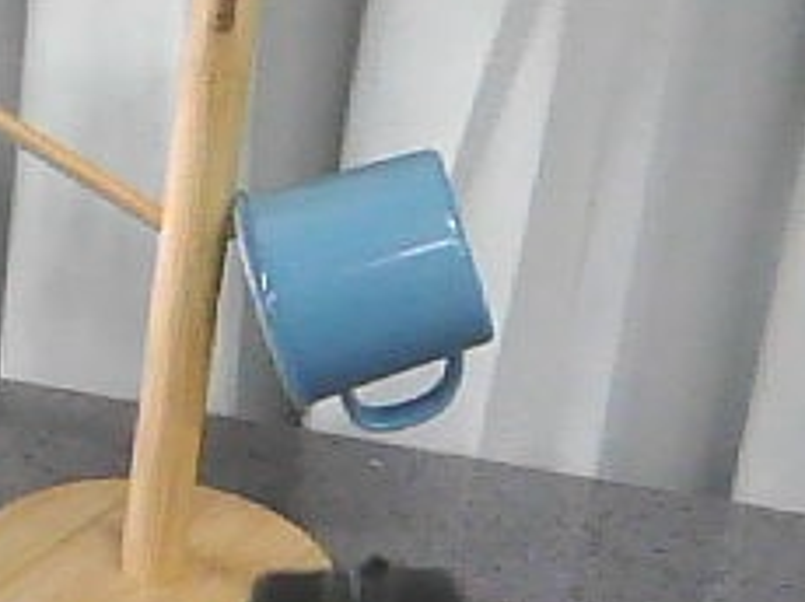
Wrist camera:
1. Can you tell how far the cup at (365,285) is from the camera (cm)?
51.8
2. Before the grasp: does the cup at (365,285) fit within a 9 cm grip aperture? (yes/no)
Yes.
